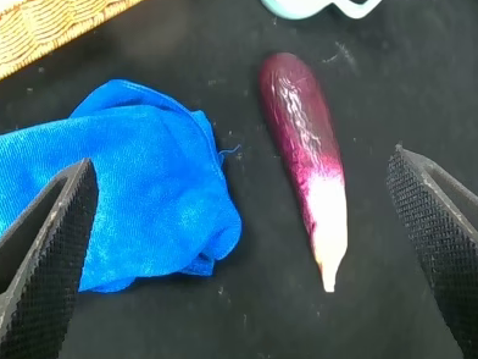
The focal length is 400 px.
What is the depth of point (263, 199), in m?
0.291
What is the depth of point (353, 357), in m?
0.276
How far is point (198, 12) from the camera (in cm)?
31.8
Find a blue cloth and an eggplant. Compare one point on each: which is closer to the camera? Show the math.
Blue cloth: at (167, 226), depth ~ 23.2 cm
Eggplant: at (293, 97), depth ~ 27.2 cm
Depths: 23.2 < 27.2
Closer: blue cloth
